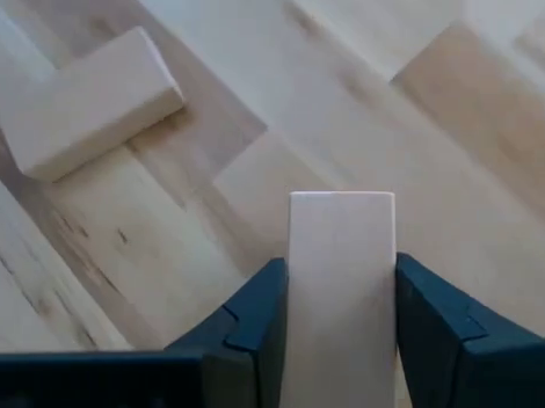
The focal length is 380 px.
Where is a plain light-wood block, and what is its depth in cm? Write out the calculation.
Pixel: (111, 94)
Edge pixels: (10, 149), (165, 66)
Span in the image = √((165 - 10)² + (149 - 66)²) = 176 px
True span ≈ 6.2 cm
Depth = focal length · true span / span in the image = 380 · 6.2 / 176 = 13.4 cm
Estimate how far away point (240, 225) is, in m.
0.134
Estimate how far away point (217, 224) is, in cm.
13.5
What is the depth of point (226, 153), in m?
0.140
